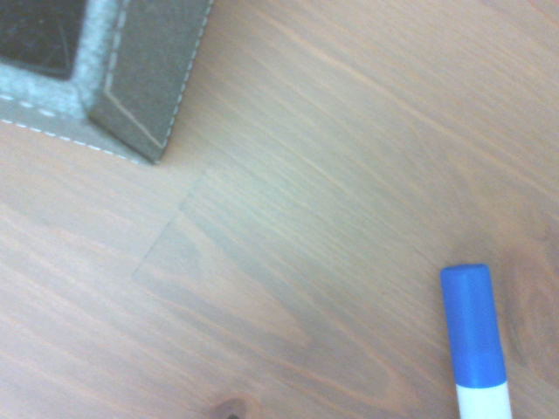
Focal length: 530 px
distant one of the holder at (132, 78), pixel (28, 215) = pixel (28, 215)
estimated depth of pixel (66, 24) = 0.133 meters
distance from the holder at (132, 78) to pixel (396, 406) = 0.127 meters
pixel (28, 215) / pixel (66, 24) distance = 0.061 meters
pixel (538, 244) depth estimate = 0.173 meters
depth of pixel (396, 406) = 0.169 meters
pixel (543, 87) range from camera = 0.174 meters
measured depth of pixel (134, 312) = 0.164 meters
